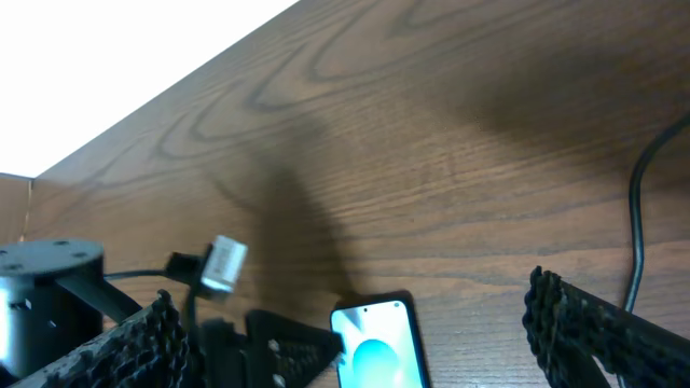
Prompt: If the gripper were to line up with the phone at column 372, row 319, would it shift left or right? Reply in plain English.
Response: With the gripper as reference, the phone at column 372, row 319 sits to the right.

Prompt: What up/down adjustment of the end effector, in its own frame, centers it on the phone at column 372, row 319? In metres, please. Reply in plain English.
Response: The up/down offset of the phone at column 372, row 319 from the tool axis, in the tool frame, is 0.138 metres down.

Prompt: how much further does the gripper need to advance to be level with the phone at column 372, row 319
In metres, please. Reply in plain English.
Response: Ignoring sideways offset, the phone at column 372, row 319 is ahead of the fingertips along the approach axis by 0.141 metres.

